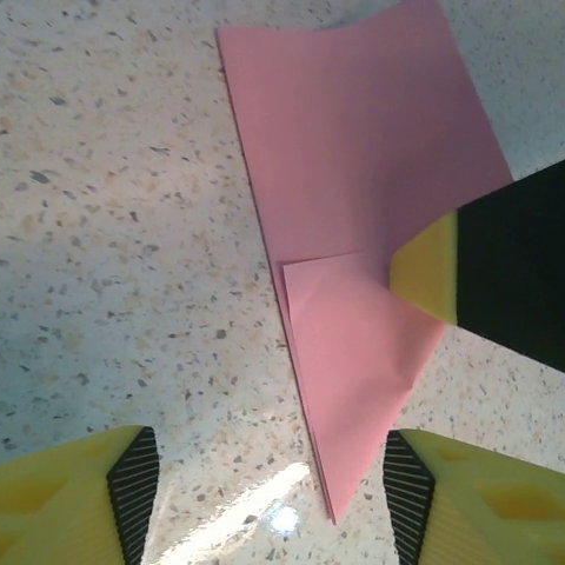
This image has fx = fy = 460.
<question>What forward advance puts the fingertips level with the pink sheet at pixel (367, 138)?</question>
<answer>151 mm.</answer>
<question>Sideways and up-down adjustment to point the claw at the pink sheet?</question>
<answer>43 mm to the right, 36 mm up.</answer>
